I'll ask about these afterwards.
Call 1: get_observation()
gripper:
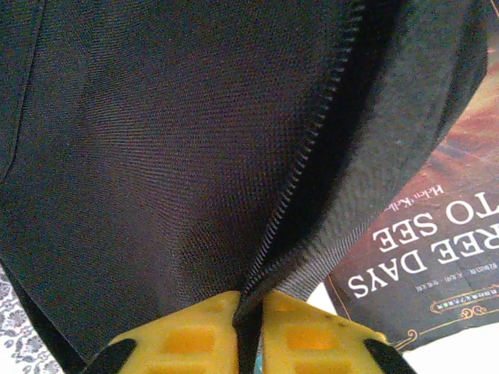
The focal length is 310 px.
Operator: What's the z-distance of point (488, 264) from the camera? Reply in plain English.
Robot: Close to 16.6cm.
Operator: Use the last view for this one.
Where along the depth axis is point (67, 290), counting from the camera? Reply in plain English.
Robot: It's 18.2cm away.
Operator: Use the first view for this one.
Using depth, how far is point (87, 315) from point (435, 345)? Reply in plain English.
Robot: That's roughly 23.2cm.
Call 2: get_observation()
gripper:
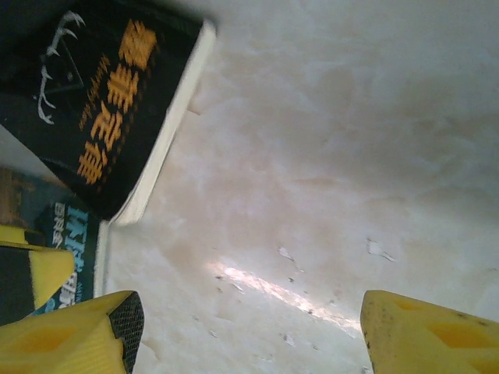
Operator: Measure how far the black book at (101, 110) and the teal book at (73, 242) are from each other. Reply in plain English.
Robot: Around 11.6cm.
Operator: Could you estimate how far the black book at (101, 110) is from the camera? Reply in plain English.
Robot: It's roughly 22.0cm from the lens.
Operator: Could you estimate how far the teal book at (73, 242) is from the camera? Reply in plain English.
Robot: The depth is 25.6cm.
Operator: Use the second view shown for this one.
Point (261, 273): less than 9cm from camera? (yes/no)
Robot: No.
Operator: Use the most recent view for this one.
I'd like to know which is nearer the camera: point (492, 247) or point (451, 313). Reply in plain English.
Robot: Point (451, 313) is nearer.
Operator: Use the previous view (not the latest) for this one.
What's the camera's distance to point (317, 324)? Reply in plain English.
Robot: It's about 7.1cm away.
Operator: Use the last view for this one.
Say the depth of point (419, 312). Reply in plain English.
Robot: It's 7.4cm away.
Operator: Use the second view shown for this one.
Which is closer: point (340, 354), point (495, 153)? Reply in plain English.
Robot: Point (495, 153) sits closer.
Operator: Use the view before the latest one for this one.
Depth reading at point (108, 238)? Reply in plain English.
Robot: Roughly 16.5cm.
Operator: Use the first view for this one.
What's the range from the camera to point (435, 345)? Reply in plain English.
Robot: It's about 21.5cm away.
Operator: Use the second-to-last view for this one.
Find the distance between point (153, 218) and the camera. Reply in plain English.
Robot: Around 13.9cm.
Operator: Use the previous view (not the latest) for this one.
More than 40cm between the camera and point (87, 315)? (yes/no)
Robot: No.
